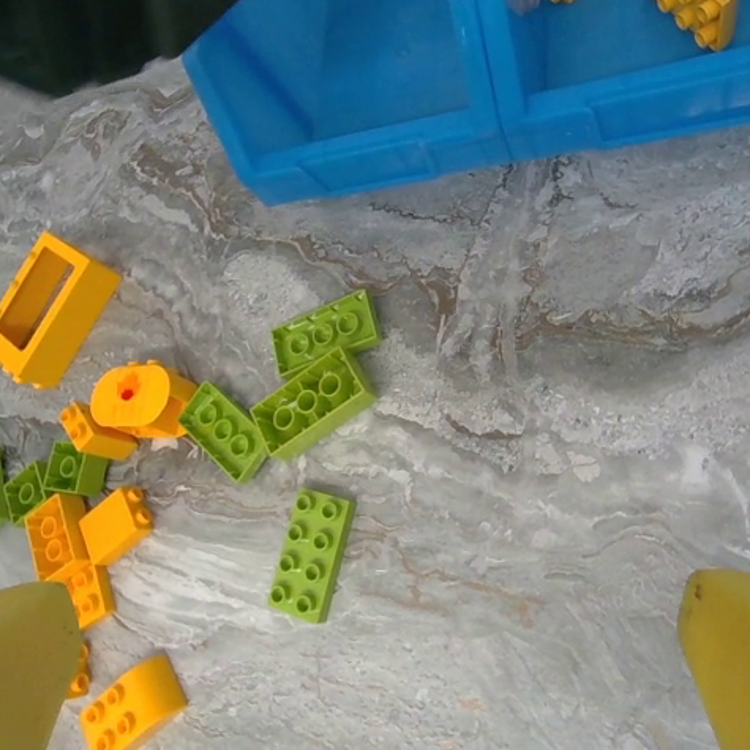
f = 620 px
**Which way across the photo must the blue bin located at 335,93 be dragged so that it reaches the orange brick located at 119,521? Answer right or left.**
left

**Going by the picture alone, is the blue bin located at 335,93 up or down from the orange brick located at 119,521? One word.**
up

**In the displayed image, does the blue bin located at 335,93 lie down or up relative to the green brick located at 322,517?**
up

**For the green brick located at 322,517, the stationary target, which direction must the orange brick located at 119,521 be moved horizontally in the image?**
right

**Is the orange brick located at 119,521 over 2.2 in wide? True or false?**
False

